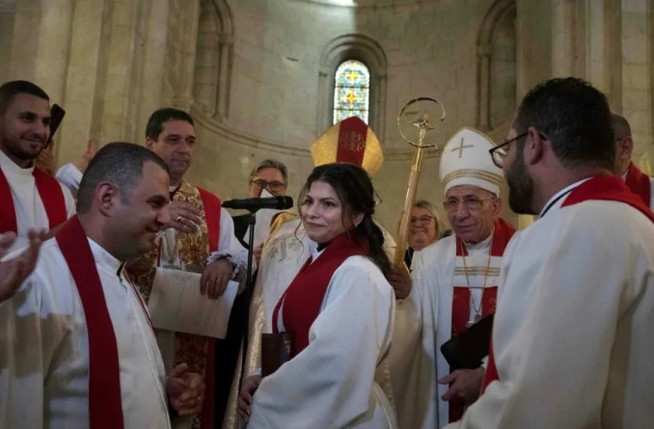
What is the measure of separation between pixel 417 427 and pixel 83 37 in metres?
6.00

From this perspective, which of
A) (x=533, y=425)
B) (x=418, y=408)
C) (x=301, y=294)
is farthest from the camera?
(x=418, y=408)

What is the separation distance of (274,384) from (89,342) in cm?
76

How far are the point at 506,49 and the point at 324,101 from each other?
11.4 ft

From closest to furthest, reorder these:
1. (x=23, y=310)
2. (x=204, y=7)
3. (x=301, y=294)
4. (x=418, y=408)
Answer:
(x=23, y=310) < (x=301, y=294) < (x=418, y=408) < (x=204, y=7)

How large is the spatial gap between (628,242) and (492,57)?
11.2 metres

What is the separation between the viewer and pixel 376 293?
2.67m

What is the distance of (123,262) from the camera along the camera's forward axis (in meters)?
2.44

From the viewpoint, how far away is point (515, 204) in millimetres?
2041

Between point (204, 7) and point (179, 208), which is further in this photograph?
point (204, 7)

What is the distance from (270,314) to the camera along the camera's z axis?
3790 mm

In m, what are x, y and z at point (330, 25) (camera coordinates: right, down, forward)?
(0.07, -3.63, 13.48)

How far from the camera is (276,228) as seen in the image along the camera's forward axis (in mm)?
4326

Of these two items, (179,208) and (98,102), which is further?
(98,102)

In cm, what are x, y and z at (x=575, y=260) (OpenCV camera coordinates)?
(59, 11, 166)

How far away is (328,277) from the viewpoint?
2.82 metres

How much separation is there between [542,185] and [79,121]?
650cm

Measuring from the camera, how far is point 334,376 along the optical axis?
99.4 inches

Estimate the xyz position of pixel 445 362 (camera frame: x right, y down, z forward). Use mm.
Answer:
(628, 790, 3722)

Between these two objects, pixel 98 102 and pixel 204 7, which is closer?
pixel 98 102

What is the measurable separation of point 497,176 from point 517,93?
7017 millimetres

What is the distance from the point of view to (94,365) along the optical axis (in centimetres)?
212

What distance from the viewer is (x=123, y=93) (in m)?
8.04
